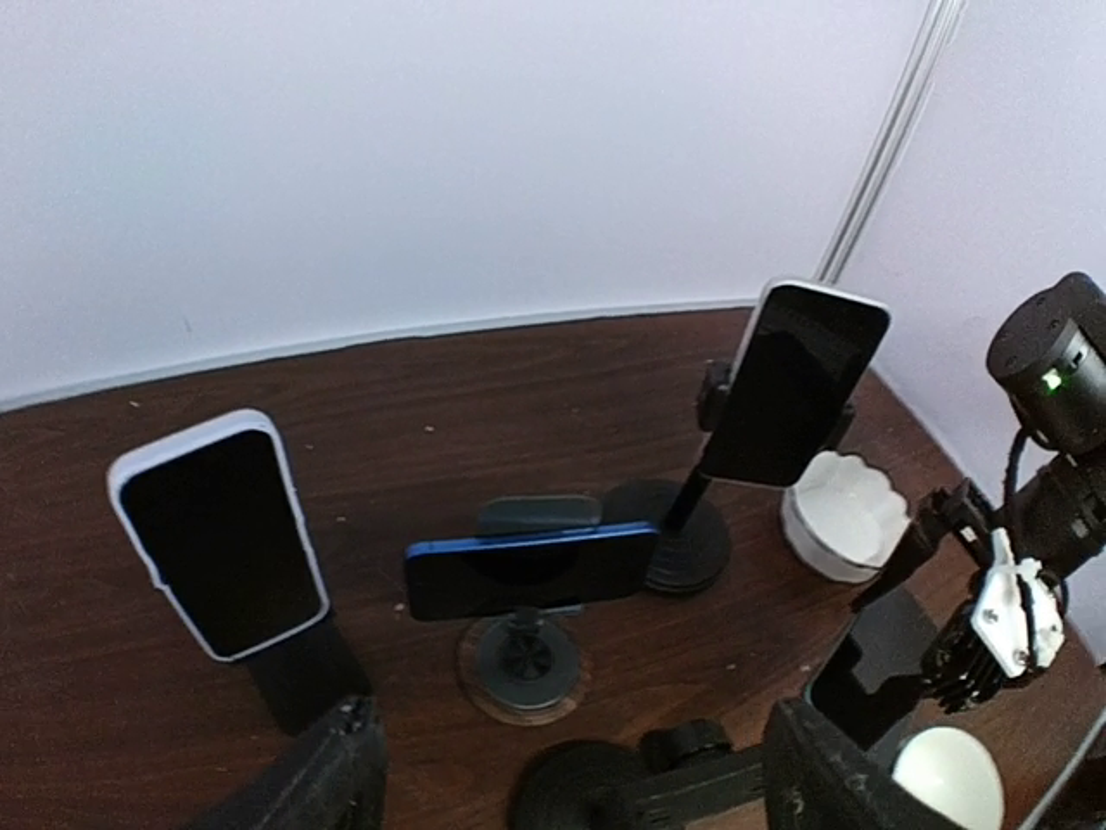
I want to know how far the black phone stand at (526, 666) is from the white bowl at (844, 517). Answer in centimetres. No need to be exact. 35
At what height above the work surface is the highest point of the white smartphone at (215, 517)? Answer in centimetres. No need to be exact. 23
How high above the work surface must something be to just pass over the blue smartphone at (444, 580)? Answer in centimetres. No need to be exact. 13
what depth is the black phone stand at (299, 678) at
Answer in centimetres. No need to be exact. 34
